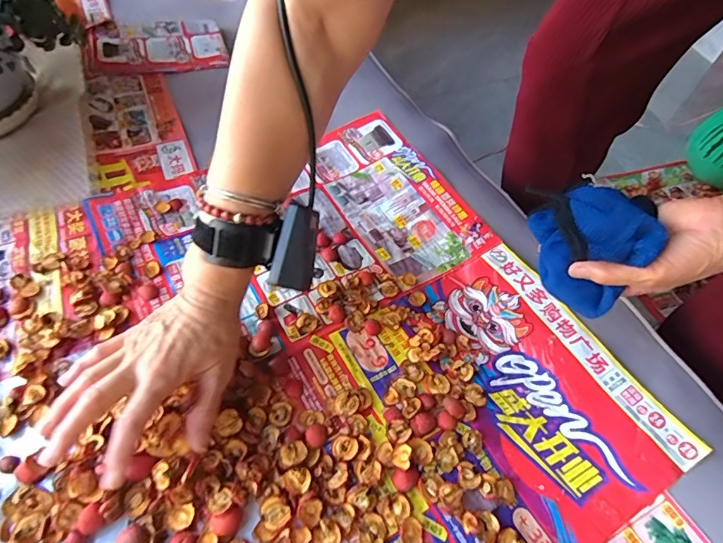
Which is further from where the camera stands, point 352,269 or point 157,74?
point 157,74

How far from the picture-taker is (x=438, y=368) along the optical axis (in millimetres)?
439

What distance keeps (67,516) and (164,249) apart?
0.885 feet

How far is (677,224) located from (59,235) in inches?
24.19

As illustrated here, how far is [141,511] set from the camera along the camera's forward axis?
0.333m

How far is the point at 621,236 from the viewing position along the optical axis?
1.120 feet

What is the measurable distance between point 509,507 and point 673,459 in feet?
0.533

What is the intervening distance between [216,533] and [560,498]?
0.945 ft

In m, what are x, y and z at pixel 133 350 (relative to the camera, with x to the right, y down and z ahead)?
(-0.180, 0.062, 0.339)

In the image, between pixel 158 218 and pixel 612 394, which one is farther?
pixel 158 218

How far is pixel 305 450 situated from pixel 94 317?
0.811 ft

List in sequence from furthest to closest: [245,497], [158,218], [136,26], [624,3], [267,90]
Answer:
[136,26], [158,218], [624,3], [245,497], [267,90]

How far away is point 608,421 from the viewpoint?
0.409m

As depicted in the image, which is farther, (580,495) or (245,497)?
(580,495)

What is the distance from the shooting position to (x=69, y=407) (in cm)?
31.8

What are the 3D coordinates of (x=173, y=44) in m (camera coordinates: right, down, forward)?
(-0.323, -0.389, 0.741)

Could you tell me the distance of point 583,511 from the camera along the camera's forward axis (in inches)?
14.58

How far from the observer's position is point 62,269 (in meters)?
0.459

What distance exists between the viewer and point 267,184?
33.7cm

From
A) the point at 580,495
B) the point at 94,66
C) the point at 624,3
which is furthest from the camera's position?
the point at 94,66

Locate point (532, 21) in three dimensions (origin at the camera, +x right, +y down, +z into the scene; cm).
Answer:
(49.9, -72.8, 125.8)

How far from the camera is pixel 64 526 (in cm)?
32.0

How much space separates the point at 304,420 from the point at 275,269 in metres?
0.142
